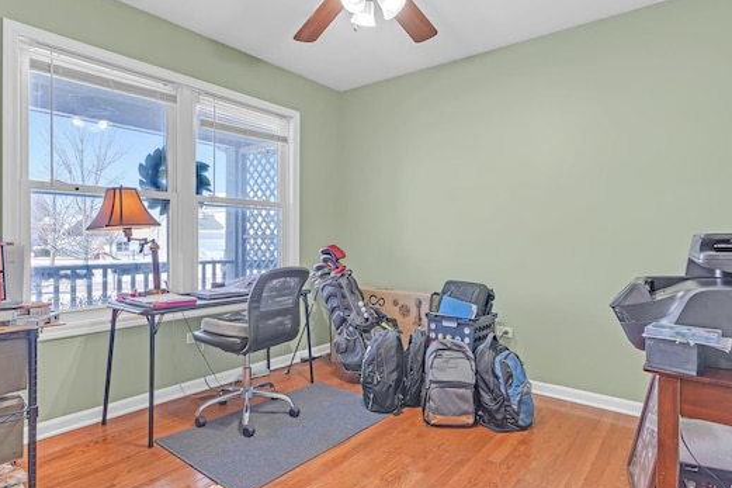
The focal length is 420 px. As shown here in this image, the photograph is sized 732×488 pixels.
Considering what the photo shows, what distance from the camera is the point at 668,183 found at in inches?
102

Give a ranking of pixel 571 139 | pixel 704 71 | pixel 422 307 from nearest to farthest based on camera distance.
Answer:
pixel 704 71, pixel 571 139, pixel 422 307

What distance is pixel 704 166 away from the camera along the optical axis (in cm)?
248

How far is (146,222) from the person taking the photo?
8.15ft

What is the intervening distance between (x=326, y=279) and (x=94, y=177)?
1.70 meters

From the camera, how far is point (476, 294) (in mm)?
3114

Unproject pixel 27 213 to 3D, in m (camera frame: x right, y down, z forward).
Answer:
(-1.91, -0.17, 2.38)

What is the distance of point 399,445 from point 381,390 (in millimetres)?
465

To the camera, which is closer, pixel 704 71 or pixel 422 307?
pixel 704 71

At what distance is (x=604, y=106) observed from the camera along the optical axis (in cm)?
282

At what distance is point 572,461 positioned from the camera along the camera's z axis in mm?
2122

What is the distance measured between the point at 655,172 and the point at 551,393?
1668 millimetres

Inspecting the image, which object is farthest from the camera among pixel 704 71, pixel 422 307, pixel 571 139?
pixel 422 307

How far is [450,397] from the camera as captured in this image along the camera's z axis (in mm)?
2536

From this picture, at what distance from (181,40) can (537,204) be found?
9.38ft

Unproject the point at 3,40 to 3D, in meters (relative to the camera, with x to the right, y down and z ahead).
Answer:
(-1.94, -1.09, 2.28)

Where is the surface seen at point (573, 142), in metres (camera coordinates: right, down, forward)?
(1.48, -0.72, 2.95)

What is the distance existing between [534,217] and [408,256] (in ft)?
3.92

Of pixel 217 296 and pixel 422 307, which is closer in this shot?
pixel 217 296

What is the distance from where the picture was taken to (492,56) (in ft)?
10.9

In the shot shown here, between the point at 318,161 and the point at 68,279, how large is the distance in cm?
232

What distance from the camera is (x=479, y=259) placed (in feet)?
11.1
